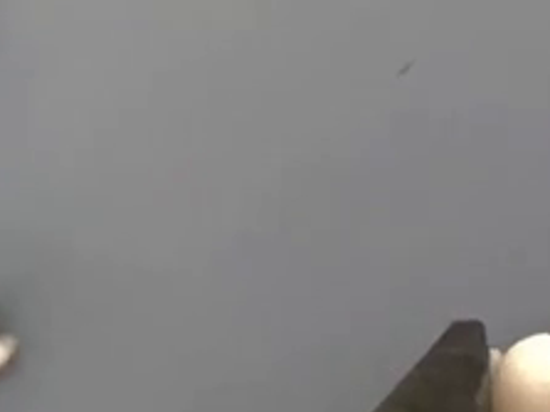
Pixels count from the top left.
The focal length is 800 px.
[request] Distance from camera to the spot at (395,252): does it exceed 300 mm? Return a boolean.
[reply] False
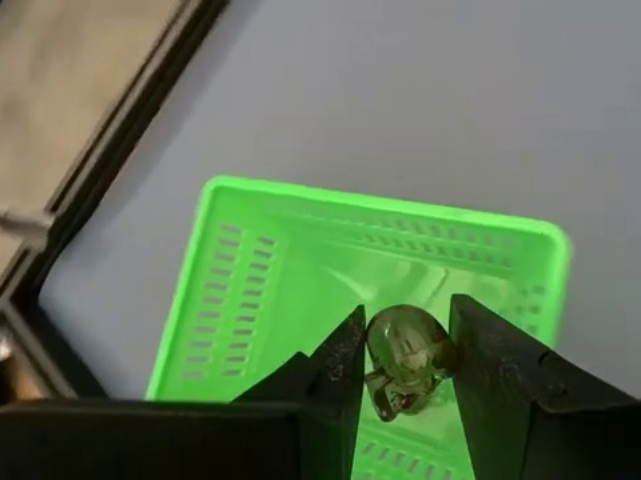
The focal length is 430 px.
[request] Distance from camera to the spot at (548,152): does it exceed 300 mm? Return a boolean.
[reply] False
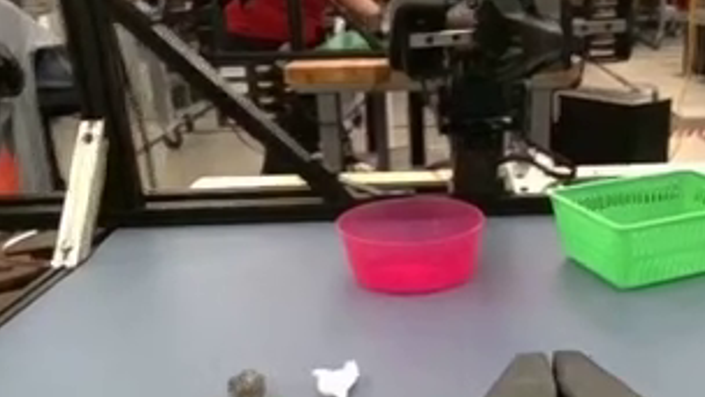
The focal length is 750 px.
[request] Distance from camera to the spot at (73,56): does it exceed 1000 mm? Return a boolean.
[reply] False
